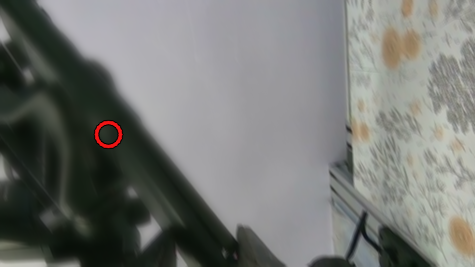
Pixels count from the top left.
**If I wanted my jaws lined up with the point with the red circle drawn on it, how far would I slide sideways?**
3.6 centimeters left

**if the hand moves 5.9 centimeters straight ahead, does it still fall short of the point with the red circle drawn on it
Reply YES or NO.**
NO

